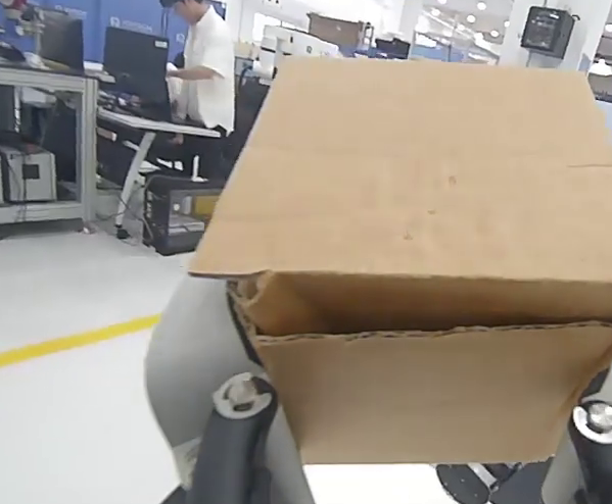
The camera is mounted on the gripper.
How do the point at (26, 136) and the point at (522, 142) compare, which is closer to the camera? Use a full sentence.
The nearer to the camera, of the point at (26, 136) and the point at (522, 142), is the point at (522, 142).
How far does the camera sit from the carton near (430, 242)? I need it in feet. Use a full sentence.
The depth at the carton near (430, 242) is 0.3 ft.
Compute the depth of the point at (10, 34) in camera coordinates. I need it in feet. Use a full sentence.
From the viewpoint of this photo, the point at (10, 34) is 11.3 ft away.
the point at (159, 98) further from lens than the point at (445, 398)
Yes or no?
Yes
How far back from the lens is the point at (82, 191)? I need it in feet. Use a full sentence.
Relative to the camera, the point at (82, 191) sits at a depth of 11.0 ft.
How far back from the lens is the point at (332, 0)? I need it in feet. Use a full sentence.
Looking through the camera, the point at (332, 0) is about 24.9 ft away.
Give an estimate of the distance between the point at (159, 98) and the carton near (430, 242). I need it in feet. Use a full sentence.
The carton near (430, 242) lies at a distance from the point at (159, 98) of about 11.0 ft.
